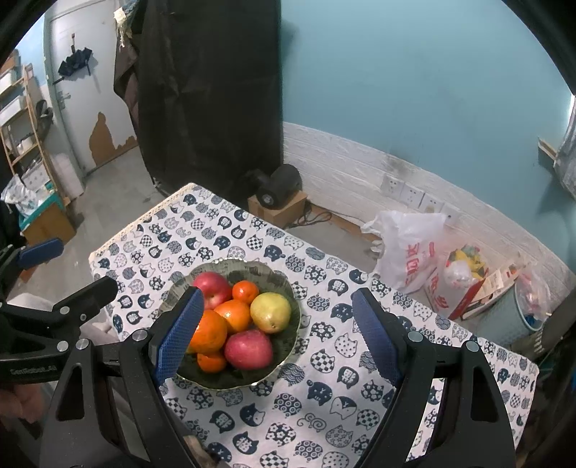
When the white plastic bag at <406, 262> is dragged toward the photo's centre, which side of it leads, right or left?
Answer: Left
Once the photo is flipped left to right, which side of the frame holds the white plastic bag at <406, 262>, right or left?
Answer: Left
